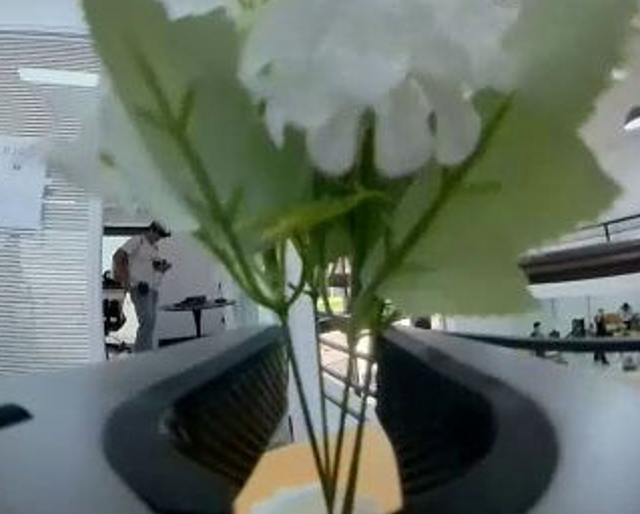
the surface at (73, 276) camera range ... 116.9cm
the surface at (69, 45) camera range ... 116.4cm
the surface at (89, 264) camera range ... 118.7cm
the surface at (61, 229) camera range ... 115.4cm
